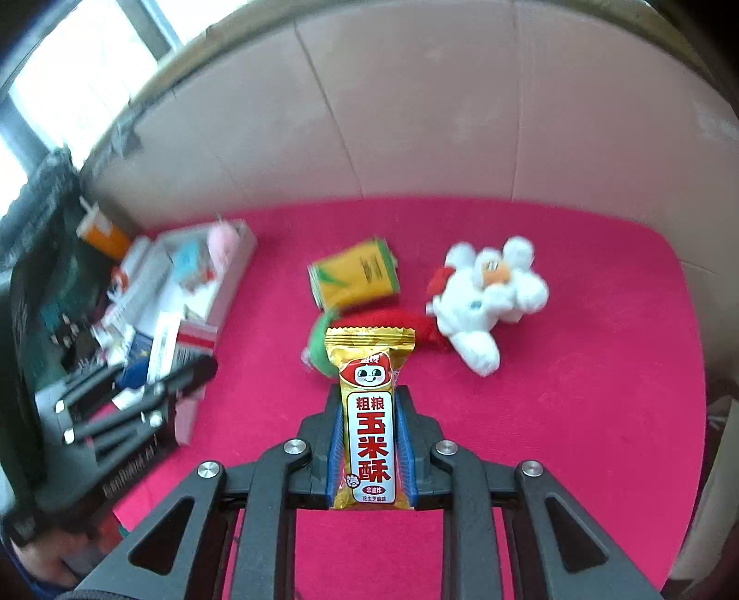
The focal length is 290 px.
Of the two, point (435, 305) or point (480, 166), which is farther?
point (480, 166)

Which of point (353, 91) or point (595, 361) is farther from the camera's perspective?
point (353, 91)

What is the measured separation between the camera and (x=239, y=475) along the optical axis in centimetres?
6.5

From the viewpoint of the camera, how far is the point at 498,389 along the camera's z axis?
22.6cm

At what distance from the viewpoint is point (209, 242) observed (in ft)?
1.157

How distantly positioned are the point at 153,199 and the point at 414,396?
61.1 cm

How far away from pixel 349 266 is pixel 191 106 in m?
0.318

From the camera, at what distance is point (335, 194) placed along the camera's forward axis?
38.0 centimetres

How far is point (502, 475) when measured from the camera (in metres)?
0.066

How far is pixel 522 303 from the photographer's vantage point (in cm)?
20.9

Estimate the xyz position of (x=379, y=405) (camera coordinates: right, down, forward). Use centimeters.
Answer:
(0.5, 3.2, 10.1)

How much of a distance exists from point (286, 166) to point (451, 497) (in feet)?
1.329

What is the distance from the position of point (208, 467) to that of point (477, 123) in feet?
1.117

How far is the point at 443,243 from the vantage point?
30.6 centimetres

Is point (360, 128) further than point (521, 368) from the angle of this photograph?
Yes

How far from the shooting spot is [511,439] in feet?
0.670

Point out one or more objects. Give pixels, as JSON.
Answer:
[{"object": "orange-topped container", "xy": [99, 233]}]

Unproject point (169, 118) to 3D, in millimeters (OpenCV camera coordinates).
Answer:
(-283, -288, 260)
